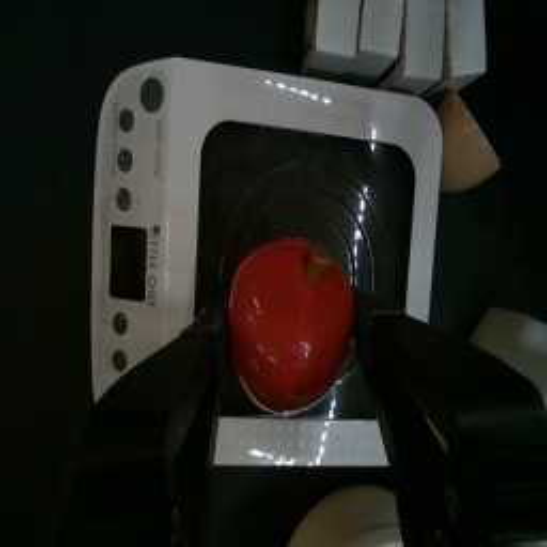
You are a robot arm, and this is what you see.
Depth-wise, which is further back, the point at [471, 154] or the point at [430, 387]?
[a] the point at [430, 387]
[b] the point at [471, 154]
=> b
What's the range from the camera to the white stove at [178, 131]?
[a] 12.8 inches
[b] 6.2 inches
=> b
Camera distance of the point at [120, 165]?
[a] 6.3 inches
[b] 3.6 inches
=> a
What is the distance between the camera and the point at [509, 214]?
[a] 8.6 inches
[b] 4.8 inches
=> a
